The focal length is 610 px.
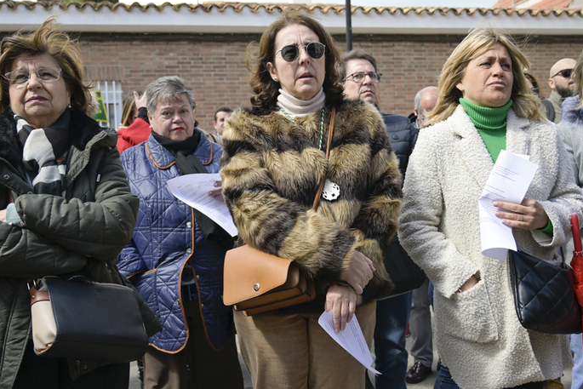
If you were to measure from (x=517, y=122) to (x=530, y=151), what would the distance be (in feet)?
0.52

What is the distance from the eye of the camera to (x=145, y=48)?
12.6 m

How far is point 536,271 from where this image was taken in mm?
2396

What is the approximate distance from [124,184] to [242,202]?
1.62 feet

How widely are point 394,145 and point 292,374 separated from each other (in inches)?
63.2

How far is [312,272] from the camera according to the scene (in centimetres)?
223

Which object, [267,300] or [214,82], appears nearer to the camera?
[267,300]

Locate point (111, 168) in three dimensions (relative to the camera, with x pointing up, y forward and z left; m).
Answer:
(0.10, 2.50, 0.73)

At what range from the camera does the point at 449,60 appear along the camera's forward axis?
2.85 metres

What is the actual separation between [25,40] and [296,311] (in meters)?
1.51

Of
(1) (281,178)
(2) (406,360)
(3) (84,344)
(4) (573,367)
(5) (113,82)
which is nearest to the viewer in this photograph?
(3) (84,344)

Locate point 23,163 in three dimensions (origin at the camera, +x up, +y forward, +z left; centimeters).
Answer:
(12, 233, 102)

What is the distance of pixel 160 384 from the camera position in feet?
10.4

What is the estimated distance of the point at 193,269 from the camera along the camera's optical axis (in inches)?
126

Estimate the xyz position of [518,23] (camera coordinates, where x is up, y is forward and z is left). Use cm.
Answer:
(383, 1369, -510)

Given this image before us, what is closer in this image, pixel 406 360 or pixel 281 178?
pixel 281 178

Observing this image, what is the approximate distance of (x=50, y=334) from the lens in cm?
200

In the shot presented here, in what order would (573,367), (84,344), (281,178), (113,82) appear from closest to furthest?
(84,344)
(281,178)
(573,367)
(113,82)

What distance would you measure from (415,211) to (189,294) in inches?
50.0

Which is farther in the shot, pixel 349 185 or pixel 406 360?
pixel 406 360

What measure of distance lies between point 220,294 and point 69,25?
10.3 meters

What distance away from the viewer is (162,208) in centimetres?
323

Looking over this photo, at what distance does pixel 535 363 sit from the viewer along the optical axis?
2.47 metres
